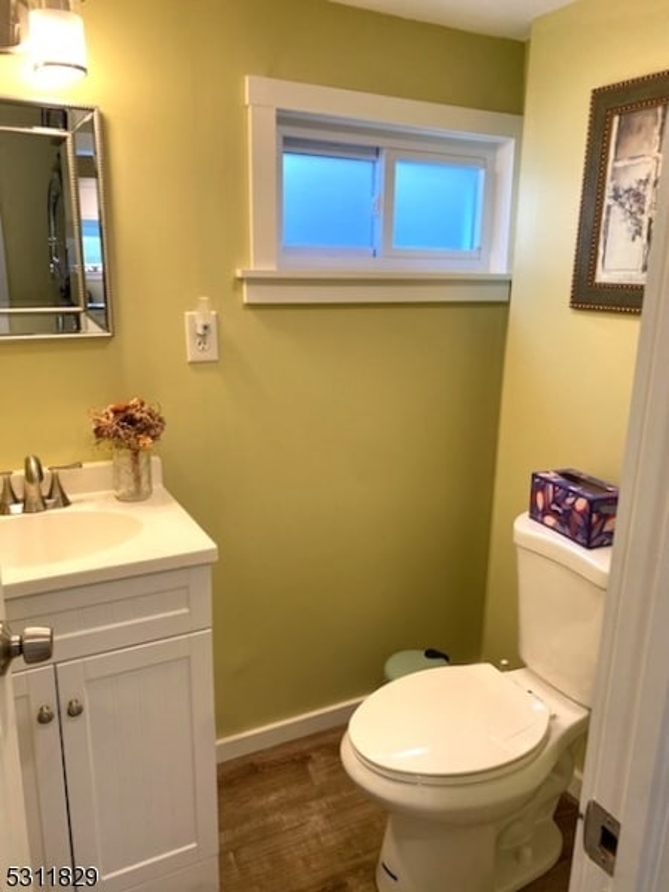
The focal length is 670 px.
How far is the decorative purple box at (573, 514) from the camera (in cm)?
164.6
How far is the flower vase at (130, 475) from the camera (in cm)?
167.3
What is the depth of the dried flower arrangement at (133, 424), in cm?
162.8
